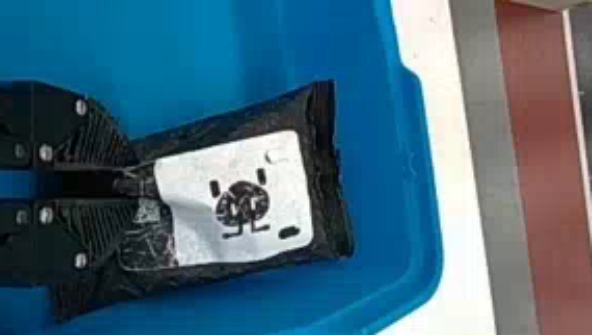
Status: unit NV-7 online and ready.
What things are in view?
A black gripper, a dark package with a white label, a blue container and a white surface.
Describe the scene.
A black gripper reaches in from the left and holds or touches a dark package with a white label. The package is in a blue plastic container. Beyond the container's rim are a white surface and grey and reddish-brown areas.
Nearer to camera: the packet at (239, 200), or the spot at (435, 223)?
the packet at (239, 200)
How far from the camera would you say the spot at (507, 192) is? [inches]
~82in
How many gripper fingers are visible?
Two.
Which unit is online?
NV-7.
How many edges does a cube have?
Twelve.
